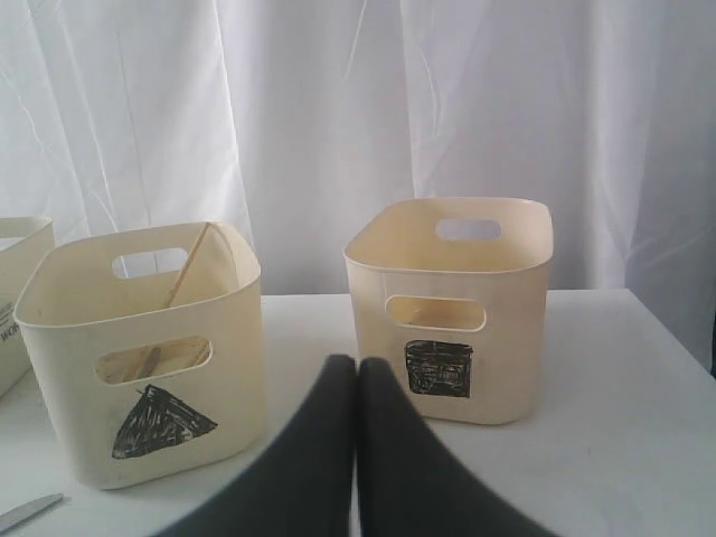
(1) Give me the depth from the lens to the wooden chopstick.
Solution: The camera is 61.6 cm from the wooden chopstick.
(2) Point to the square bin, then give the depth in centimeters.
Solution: column 515, row 324, 43.4 cm
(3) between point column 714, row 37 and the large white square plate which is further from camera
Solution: I can't answer that: there isn't a large white square plate in the photo.
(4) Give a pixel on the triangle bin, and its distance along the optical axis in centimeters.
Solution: column 67, row 369, 38.9 cm
